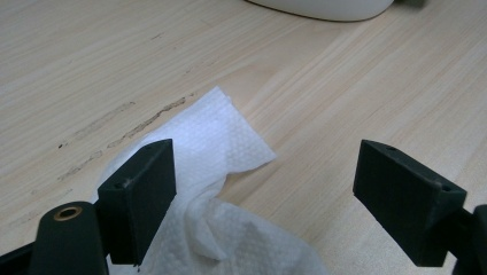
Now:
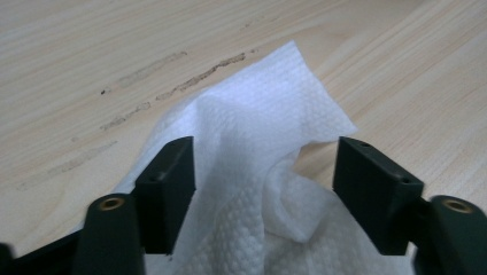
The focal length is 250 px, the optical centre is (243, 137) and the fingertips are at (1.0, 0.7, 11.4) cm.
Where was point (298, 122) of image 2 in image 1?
[224, 155]
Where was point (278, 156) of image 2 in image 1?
[198, 189]
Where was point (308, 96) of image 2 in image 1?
[234, 132]
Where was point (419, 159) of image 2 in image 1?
[333, 175]
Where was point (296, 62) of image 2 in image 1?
[223, 103]
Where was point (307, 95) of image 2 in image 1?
[233, 131]
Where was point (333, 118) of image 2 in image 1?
[256, 148]
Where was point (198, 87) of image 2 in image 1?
[143, 132]
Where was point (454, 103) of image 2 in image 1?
[363, 121]
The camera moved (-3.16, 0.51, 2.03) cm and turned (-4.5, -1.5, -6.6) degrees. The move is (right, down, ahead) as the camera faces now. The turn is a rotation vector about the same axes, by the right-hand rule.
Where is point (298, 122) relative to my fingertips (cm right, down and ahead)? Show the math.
In image 1: (224, 155)
Lens distortion: small
With the camera's turn undone = (224, 155) rotated by (4.5, 1.5, 6.6) degrees = (230, 133)
Parallax in x = 230 - 298 = -68 px
Pixels from centre = 230 - 243 = -13 px
Depth = (focal length × move right - pixels from centre × move ahead) / parallax = (250 × (-3.16) - (-13) × 2.03) / (-68) = (-790 - (-26.39)) / (-68) = -763.61 / (-68) = 11.2 cm
Right of the camera = (x - centre x) × depth / focal length = (298 - 243) × 11.2 / 250 = 2.5 cm
Down from the camera = (y - centre y) × depth / focal length = (122 - 137) × 11.2 / 250 = -0.7 cm
Offset = (right, down, depth) - fingertips = (2.5, -0.7, 11.2) - (1.0, 0.7, 11.4) = (1.5, -1.4, -0.2) cm
Between the fingers? maybe
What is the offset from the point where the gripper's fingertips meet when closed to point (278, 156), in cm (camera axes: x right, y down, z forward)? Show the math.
In image 1: (198, 189)
Lens distortion: small
With the camera's turn undone = (198, 189) rotated by (4.5, 1.5, 6.6) degrees = (201, 164)
Parallax in x = 201 - 278 = -77 px
Pixels from centre = 201 - 243 = -42 px
Depth = (focal length × move right - pixels from centre × move ahead) / parallax = (250 × (-3.16) - (-42) × 2.03) / (-77) = (-790 - (-85.26)) / (-77) = -704.74 / (-77) = 9.2 cm
Right of the camera = (x - centre x) × depth / focal length = (278 - 243) × 9.2 / 250 = 1.3 cm
Down from the camera = (y - centre y) × depth / focal length = (156 - 137) × 9.2 / 250 = 0.7 cm
Offset = (right, down, depth) - fingertips = (1.3, 0.7, 9.2) - (1.0, 0.7, 11.4) = (0.3, 0.0, -2.2) cm
Between the fingers? yes
